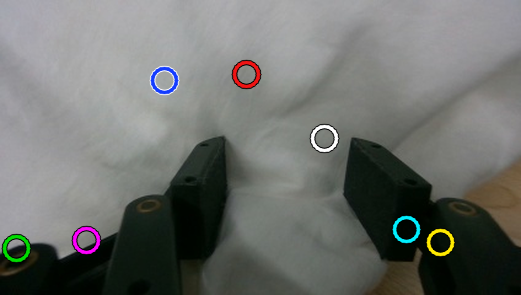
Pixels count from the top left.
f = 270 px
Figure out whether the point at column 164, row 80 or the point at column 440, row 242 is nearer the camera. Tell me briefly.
That would be the point at column 440, row 242.
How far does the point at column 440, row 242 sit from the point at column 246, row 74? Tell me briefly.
Roughly 9.7 cm in a straight line.
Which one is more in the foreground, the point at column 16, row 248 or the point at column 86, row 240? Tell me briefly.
The nearer one is the point at column 16, row 248.
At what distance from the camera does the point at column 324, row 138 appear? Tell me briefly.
About 11.8 cm.
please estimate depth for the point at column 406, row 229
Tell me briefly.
Depth: 7.6 cm.
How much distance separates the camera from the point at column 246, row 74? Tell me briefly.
12.5 cm, roughly.
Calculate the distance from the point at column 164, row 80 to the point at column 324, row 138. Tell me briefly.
Just about 8.5 cm.
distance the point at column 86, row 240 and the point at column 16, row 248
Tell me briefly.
Close to 7.1 cm.
